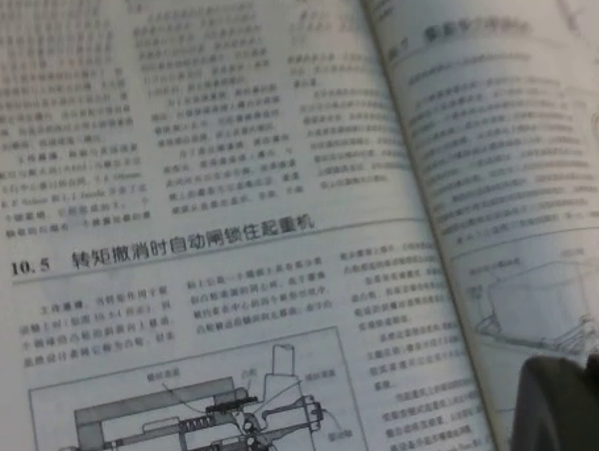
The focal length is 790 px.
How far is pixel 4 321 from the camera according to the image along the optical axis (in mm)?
254

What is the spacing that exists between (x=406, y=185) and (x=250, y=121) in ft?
0.221

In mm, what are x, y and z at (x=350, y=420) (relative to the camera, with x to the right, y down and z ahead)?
(17, 65, 270)

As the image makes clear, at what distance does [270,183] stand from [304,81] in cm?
5.4

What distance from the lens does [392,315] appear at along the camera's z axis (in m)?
0.289

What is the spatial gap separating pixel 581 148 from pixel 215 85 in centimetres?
15.2

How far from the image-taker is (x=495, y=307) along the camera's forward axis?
0.962 ft

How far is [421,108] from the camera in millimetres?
327

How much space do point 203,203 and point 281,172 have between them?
34mm

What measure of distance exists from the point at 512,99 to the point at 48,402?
212mm

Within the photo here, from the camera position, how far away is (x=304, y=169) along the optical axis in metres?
0.307

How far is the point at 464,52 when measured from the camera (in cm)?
33.5

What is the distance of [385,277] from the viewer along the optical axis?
29.5 centimetres

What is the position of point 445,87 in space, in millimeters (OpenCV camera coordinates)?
(59, -56, 326)

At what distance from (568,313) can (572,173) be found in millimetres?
63

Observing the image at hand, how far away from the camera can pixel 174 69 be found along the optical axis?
31.4 cm

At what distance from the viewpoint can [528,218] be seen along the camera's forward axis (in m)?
0.301

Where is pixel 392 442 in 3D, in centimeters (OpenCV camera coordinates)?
(3.1, 7.3, 27.0)
